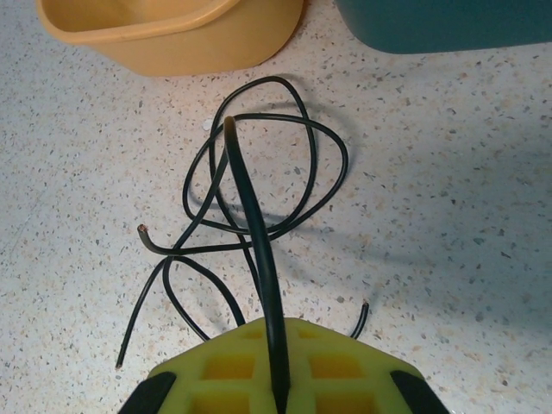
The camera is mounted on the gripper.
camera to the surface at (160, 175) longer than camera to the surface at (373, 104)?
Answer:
Yes.
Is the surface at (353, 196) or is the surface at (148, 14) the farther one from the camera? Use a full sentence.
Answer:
Depth comparison of the surface at (353, 196) and the surface at (148, 14): the farther is the surface at (148, 14).
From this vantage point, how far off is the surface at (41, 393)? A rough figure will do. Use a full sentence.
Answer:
The camera depth at the surface at (41, 393) is 237 mm.
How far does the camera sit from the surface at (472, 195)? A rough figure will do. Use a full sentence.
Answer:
The camera is separated from the surface at (472, 195) by 159 mm.
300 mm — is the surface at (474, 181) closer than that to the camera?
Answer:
Yes.
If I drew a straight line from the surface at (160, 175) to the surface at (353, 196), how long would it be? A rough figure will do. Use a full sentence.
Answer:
The distance of the surface at (160, 175) from the surface at (353, 196) is about 131 mm.
